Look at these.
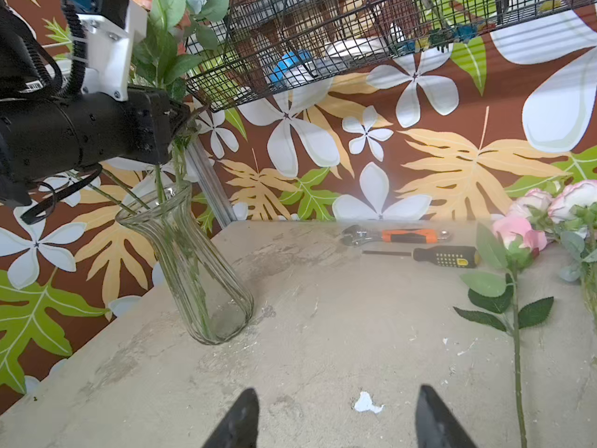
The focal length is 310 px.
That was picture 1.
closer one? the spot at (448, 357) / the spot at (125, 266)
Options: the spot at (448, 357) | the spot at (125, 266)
the spot at (448, 357)
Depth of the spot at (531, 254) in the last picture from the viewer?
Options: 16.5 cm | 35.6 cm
35.6 cm
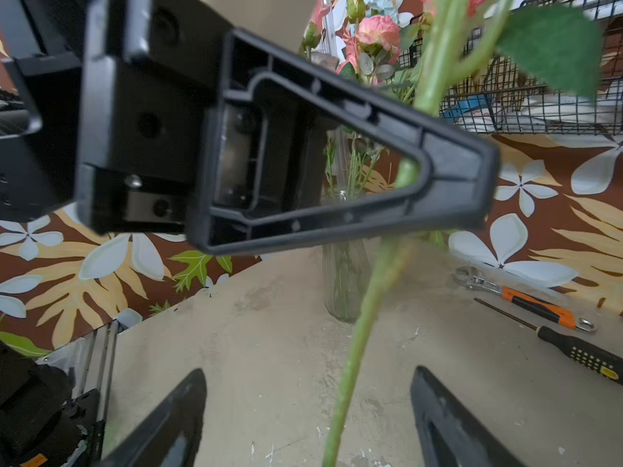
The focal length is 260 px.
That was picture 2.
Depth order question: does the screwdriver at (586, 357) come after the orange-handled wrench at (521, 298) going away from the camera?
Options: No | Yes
No
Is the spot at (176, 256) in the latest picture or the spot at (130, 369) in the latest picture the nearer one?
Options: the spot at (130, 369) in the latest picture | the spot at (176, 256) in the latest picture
the spot at (130, 369) in the latest picture
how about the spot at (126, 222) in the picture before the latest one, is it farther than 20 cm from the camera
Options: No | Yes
Yes
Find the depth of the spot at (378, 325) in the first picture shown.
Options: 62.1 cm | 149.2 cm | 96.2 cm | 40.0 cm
40.0 cm
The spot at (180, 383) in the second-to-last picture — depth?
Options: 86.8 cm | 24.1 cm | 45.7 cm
45.7 cm
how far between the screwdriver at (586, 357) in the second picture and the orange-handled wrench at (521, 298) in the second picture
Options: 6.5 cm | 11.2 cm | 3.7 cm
11.2 cm
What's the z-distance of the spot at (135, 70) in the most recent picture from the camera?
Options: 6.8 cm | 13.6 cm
6.8 cm
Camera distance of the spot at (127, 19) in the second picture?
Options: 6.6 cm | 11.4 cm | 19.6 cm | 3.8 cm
6.6 cm
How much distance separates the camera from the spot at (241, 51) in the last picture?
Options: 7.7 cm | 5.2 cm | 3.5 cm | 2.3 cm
7.7 cm
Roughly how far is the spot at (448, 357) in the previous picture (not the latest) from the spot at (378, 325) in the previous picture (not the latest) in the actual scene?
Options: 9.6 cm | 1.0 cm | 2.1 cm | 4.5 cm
9.6 cm
